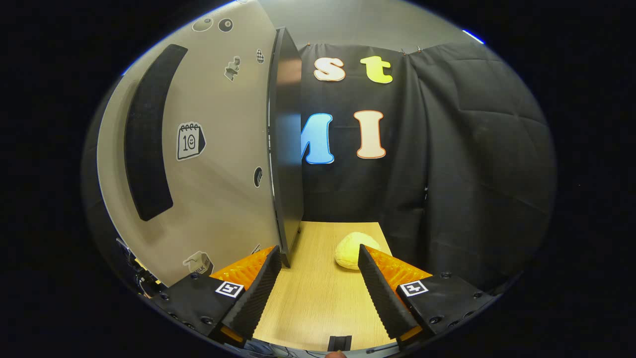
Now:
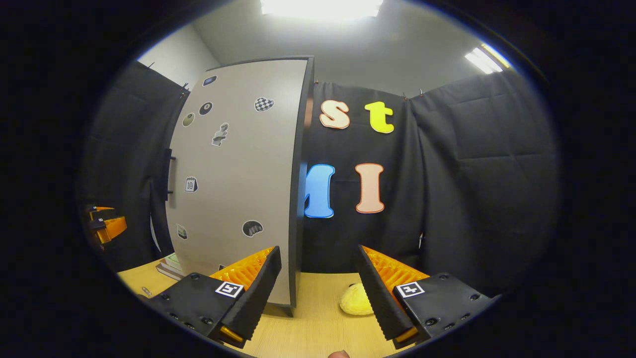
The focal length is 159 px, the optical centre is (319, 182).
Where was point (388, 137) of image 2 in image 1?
[387, 87]
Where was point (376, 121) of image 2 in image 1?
[373, 73]
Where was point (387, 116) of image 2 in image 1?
[385, 68]
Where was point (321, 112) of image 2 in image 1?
[314, 68]
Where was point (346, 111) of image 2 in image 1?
[340, 66]
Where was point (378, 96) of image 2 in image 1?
[374, 51]
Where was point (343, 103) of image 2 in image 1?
[337, 59]
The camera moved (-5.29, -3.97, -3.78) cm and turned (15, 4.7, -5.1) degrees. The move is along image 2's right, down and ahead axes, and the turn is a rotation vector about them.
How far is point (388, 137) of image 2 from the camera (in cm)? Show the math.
Match in image 1: (387, 87)
Lens distortion: too large to triangulate
Estimated depth ≈ 88.8 cm
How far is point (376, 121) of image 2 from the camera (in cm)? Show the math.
Match in image 1: (373, 73)
Lens distortion: too large to triangulate
Estimated depth ≈ 90.6 cm
